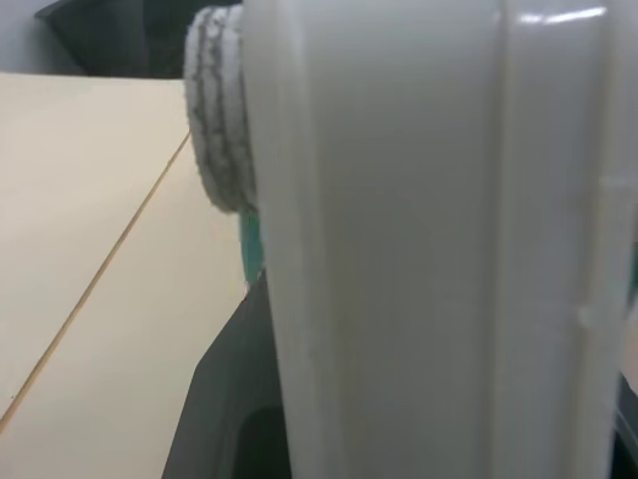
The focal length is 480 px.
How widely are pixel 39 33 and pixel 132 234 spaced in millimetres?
594

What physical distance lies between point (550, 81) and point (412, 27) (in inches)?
0.64

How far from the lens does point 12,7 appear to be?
2.505ft

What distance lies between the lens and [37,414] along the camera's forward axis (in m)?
0.30

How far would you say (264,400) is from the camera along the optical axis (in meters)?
0.06

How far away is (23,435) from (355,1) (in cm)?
32.9

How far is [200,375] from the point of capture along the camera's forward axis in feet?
0.22

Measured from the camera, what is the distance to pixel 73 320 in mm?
351

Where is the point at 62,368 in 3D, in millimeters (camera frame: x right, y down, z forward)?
(-170, 86, 322)

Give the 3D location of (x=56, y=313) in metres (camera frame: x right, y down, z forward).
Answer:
(-0.192, 0.054, 0.355)

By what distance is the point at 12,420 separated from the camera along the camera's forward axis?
29.5 cm

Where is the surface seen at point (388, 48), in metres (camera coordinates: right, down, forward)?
(0.008, -0.021, 0.053)

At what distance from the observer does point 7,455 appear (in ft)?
0.92

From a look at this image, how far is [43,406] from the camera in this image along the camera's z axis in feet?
0.99

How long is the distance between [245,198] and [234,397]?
0.03 metres

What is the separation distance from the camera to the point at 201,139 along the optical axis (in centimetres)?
6.0

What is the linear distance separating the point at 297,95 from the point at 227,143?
11 mm
